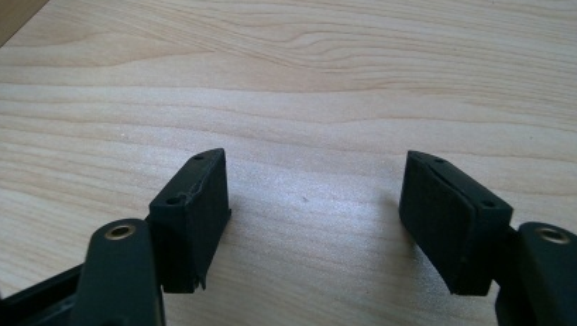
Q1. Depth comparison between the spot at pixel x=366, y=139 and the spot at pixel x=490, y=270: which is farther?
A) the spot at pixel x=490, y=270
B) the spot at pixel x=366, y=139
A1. B) the spot at pixel x=366, y=139

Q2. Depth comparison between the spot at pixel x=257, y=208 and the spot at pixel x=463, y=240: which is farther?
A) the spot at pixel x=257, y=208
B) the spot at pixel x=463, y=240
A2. A) the spot at pixel x=257, y=208

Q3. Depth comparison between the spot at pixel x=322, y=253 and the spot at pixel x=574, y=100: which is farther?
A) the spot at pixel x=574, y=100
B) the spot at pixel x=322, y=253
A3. A) the spot at pixel x=574, y=100

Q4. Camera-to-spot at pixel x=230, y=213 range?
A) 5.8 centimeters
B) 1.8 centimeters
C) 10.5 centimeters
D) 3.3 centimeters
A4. C) 10.5 centimeters

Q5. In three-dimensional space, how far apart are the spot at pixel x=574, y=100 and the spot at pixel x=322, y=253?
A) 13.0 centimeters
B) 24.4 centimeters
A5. A) 13.0 centimeters

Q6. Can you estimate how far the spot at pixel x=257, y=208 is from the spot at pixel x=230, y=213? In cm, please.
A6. 0.9 centimeters

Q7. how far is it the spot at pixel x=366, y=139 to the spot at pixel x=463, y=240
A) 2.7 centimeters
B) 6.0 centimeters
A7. B) 6.0 centimeters

